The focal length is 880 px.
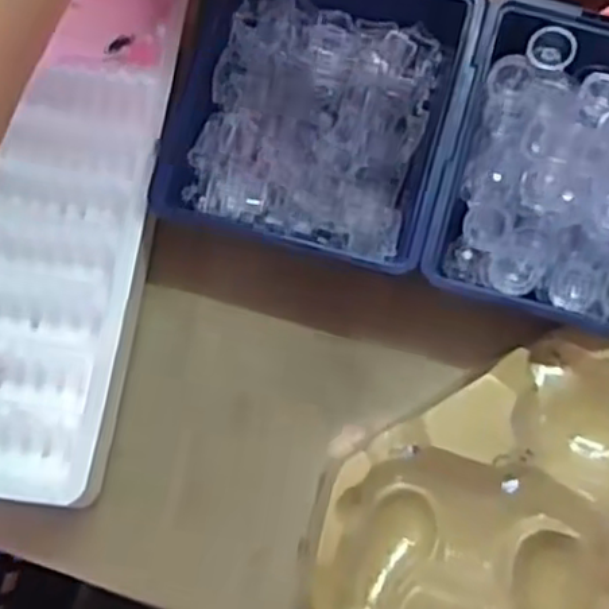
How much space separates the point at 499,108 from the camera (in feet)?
1.54

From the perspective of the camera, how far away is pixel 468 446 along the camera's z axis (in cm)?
43.5

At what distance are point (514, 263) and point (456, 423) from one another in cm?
8.9

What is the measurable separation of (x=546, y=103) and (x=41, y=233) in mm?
287

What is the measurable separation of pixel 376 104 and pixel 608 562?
0.876ft

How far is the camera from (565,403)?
46.8 centimetres

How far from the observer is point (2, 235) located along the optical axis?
0.49 meters

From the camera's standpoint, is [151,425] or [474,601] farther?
[151,425]

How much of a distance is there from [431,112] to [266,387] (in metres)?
0.18

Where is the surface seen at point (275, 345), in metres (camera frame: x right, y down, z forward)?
(-0.016, 0.022, 0.483)

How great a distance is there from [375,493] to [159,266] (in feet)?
0.57

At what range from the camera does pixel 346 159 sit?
495mm

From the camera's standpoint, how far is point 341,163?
49.6cm

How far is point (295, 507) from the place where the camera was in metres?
0.47

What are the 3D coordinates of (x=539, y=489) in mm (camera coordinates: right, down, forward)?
(118, 93, 451)

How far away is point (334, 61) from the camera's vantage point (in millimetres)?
496

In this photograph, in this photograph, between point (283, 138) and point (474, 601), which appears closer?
point (474, 601)

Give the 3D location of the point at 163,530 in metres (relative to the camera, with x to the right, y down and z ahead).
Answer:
(-0.074, 0.117, 0.471)

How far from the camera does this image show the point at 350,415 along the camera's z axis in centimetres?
47.4

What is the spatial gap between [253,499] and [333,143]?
200 mm

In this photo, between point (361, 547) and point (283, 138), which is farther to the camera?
point (283, 138)
